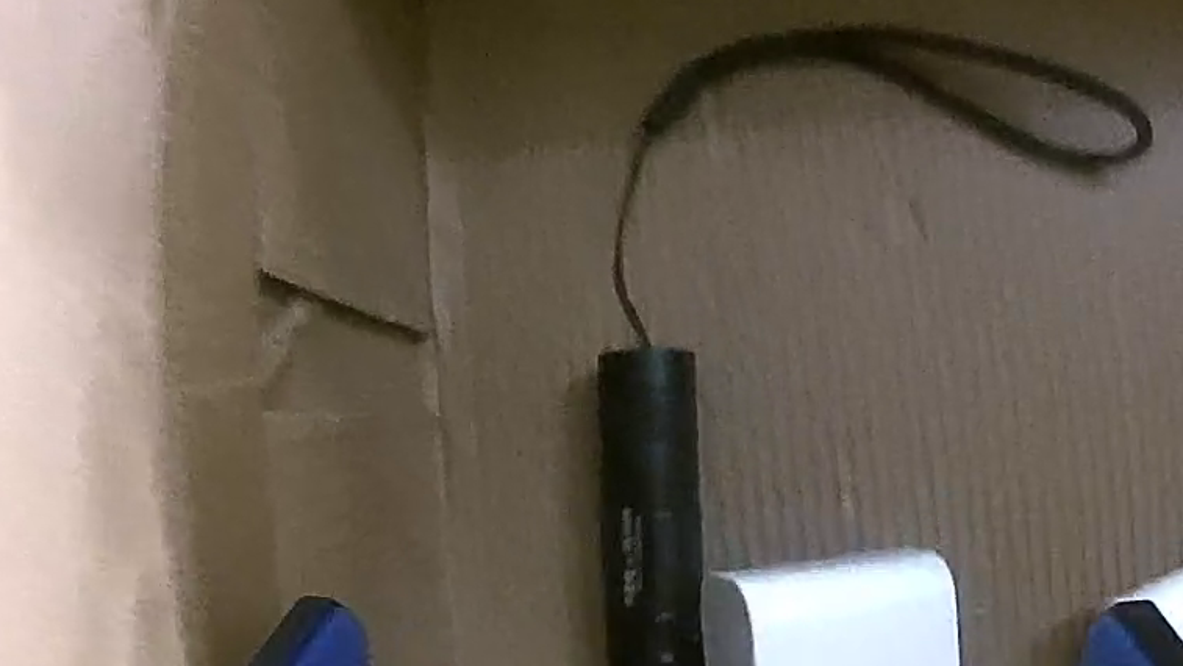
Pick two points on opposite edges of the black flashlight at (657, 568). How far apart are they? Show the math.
True size ≈ 1.9 cm
Edge pixels: (601, 571), (701, 567)
Apparent size = √((701 - 601)² + (571 - 567)²) = 100 px
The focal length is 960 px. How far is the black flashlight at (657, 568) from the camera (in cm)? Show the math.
Distance = focal length × true size / apparent size = 960 × 1.9 / 100 = 18.2 cm
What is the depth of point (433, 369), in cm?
19.7
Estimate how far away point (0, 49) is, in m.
0.256
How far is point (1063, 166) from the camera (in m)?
0.203
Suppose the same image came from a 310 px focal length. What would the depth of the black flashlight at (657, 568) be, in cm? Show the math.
Distance = focal length × true size / apparent size = 310 × 1.9 / 100 = 5.9 cm
